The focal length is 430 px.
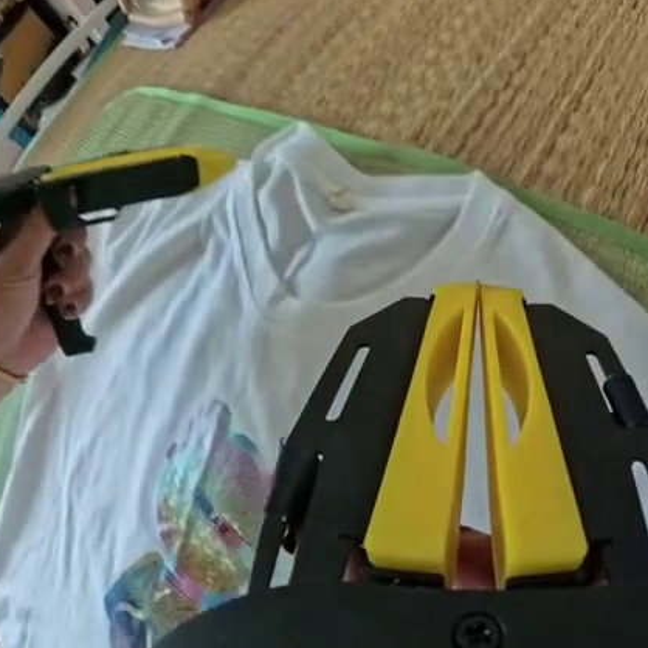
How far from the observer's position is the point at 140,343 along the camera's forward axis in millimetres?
367

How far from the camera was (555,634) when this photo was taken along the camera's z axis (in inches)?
1.60

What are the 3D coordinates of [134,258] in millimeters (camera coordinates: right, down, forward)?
(-184, -58, 407)

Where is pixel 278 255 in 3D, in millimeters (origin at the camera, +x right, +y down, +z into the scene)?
(-34, -48, 313)

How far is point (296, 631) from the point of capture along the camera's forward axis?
5.0 cm

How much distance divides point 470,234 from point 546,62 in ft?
0.53

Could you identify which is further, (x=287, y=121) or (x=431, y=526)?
(x=287, y=121)

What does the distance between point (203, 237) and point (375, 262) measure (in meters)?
0.17

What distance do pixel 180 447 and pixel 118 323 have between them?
14.7 centimetres

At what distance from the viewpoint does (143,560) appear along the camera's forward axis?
0.973 ft

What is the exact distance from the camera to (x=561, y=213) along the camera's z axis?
21.7cm

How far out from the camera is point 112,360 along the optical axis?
0.38 metres

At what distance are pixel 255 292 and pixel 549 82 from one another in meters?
0.26

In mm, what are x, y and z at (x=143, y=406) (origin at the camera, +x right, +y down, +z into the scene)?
(-147, 65, 343)

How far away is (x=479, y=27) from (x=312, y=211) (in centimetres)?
21.5

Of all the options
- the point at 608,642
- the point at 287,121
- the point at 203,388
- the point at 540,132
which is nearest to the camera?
the point at 608,642

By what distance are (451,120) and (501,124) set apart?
38 mm

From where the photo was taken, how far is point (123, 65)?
2.338 feet

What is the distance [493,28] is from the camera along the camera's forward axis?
0.29m

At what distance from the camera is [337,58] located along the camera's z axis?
1.238 ft

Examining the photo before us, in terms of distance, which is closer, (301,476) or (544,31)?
(301,476)

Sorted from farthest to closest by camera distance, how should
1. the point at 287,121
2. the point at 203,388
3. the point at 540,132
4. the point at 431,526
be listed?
the point at 287,121 → the point at 203,388 → the point at 540,132 → the point at 431,526

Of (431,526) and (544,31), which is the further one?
(544,31)
